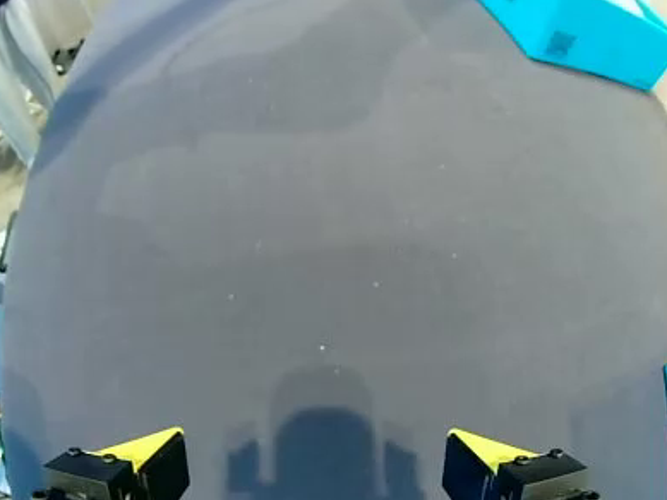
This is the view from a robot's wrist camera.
Question: Which lies at the greater depth: the spot at pixel column 275, row 288 or the spot at pixel column 343, row 100?
Answer: The spot at pixel column 343, row 100

Question: Straight-line distance, the spot at pixel column 115, row 165 to the spot at pixel column 26, row 271?
Answer: 5.5 inches

Question: Camera distance of the spot at pixel column 105, row 293?
Answer: 9.9 inches

Question: What's the depth of the spot at pixel column 26, row 271 in this frame?
Answer: 10.2 inches

Question: What is the depth value of the spot at pixel column 383, row 137?
Answer: 12.4 inches

